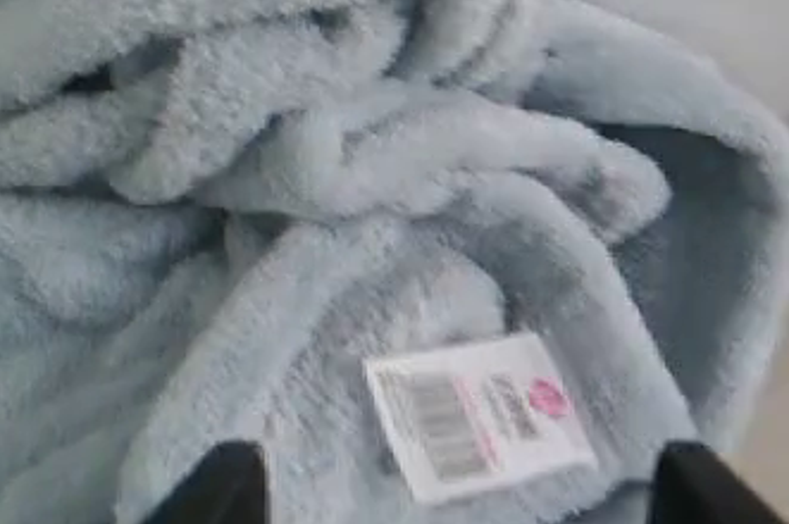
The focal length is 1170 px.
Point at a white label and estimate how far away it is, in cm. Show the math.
Position in the image: (480, 418)
Endpoints: (386, 436), (566, 392)
Apparent size = √((566 − 386)² + (436 − 392)²) = 185 px
Physical size ≈ 3.7 cm
Distance from the camera = focal length × physical size ÷ apparent size = 1170 × 3.7 ÷ 185 = 23.4 cm
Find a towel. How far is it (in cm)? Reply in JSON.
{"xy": [268, 117], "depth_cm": 23.3}
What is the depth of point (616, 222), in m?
0.246
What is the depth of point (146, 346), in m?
0.262
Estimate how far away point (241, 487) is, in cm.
10.4
